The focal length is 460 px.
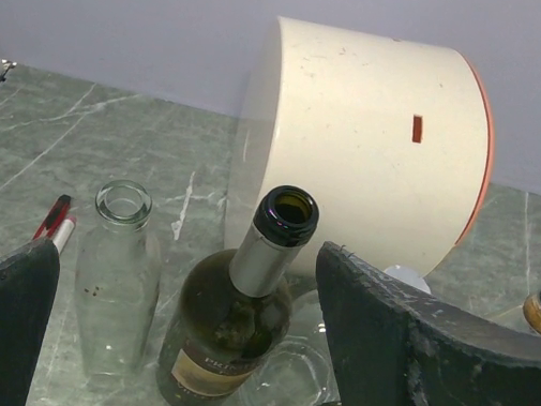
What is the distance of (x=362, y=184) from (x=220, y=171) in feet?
0.900

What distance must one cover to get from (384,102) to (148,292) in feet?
0.737

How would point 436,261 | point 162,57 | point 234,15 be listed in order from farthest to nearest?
1. point 162,57
2. point 234,15
3. point 436,261

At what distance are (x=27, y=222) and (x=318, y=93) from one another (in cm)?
34.3

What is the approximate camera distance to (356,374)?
0.115 meters

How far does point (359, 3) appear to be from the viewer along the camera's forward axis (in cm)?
54.4

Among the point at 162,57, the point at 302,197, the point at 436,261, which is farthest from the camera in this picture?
the point at 162,57

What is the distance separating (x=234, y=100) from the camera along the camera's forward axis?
64.8 centimetres

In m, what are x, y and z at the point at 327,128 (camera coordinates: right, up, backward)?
(0.040, 0.055, -0.349)

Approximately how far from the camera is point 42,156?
53.1cm

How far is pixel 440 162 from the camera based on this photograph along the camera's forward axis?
36.7 cm

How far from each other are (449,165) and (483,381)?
12.75 inches

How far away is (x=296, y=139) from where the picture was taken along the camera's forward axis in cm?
34.4

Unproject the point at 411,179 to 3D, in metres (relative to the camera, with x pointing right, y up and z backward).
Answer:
(0.104, 0.018, -0.365)

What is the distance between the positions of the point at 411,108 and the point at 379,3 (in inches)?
9.21

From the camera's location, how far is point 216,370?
302 mm

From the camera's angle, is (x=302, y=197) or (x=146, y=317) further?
(x=146, y=317)

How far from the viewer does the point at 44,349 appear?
1.353 ft

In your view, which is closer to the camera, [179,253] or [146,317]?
[146,317]

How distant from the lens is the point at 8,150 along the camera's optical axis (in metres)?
0.520

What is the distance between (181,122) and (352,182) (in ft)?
1.117

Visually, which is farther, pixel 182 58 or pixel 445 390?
pixel 182 58

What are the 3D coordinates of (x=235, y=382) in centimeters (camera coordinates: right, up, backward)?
(-2.6, -12.6, -32.6)
